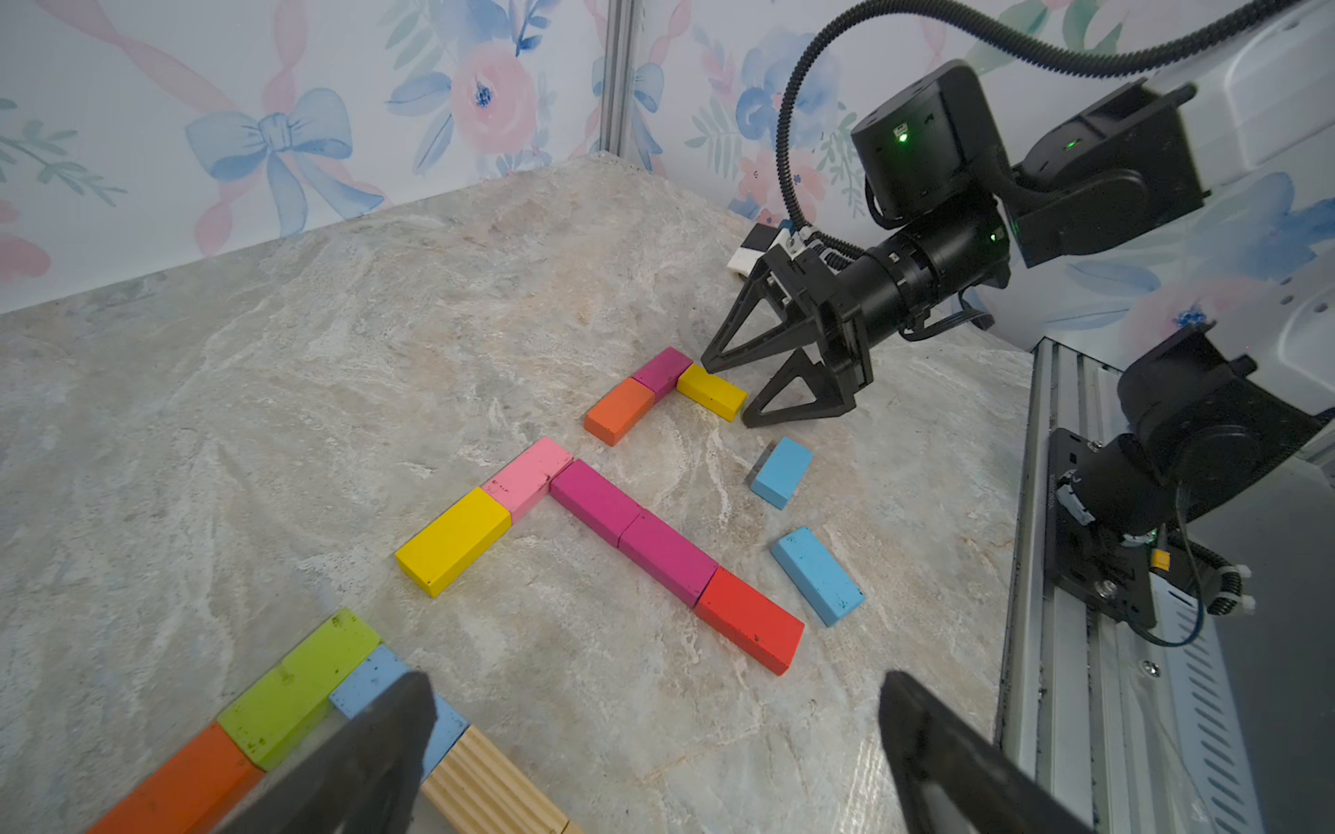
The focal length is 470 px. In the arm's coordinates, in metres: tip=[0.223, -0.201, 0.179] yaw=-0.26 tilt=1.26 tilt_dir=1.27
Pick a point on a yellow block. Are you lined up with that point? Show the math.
Yellow block: pixel (438, 554)
Spot straight below the gripper: (602, 821)
Gap right in the image ≈ -0.105 m
Gap up in the image ≈ 0.110 m
Image right, in the arm's axes = (cos(yaw), sin(yaw)) = (cos(-0.26), sin(-0.26)) = (0.966, -0.257)
Image up, in the arm's axes = (-sin(yaw), cos(yaw)) = (0.257, 0.966)
Move = gap right · image right + gap up · image up = -0.105 · (0.966, -0.257) + 0.110 · (0.257, 0.966) = (-0.073, 0.133) m
Target = tip + move = (0.223, -0.201) + (-0.073, 0.133) = (0.150, -0.068) m
Length of the move = √((-0.073)² + 0.133²) = 0.152 m
Lined up (within 0.02 m)? 0.152 ≥ 0.02, so no
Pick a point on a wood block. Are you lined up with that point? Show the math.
Wood block: pixel (206, 777)
Spot straight below the gripper: (602, 821)
Gap right in the image ≈ -0.166 m
Gap up in the image ≈ 0.008 m
Image right, in the arm's axes = (cos(yaw), sin(yaw)) = (cos(-0.26), sin(-0.26)) = (0.966, -0.257)
Image up, in the arm's axes = (-sin(yaw), cos(yaw)) = (0.257, 0.966)
Move = gap right · image right + gap up · image up = -0.166 · (0.966, -0.257) + 0.008 · (0.257, 0.966) = (-0.158, 0.050) m
Target = tip + move = (0.223, -0.201) + (-0.158, 0.050) = (0.065, -0.151) m
Length of the move = √((-0.158)² + 0.050²) = 0.166 m
Lined up (within 0.02 m)? 0.166 ≥ 0.02, so no
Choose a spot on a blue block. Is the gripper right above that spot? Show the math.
Blue block: pixel (799, 551)
Spot straight below the gripper: (602, 821)
Gap right in the image ≈ 0.120 m
Gap up in the image ≈ 0.134 m
Image right, in the arm's axes = (cos(yaw), sin(yaw)) = (cos(-0.26), sin(-0.26)) = (0.966, -0.257)
Image up, in the arm's axes = (-sin(yaw), cos(yaw)) = (0.257, 0.966)
Move = gap right · image right + gap up · image up = 0.120 · (0.966, -0.257) + 0.134 · (0.257, 0.966) = (0.150, 0.099) m
Target = tip + move = (0.223, -0.201) + (0.150, 0.099) = (0.373, -0.102) m
Length of the move = √(0.150² + 0.099²) = 0.180 m
Lined up (within 0.02 m)? 0.180 ≥ 0.02, so no
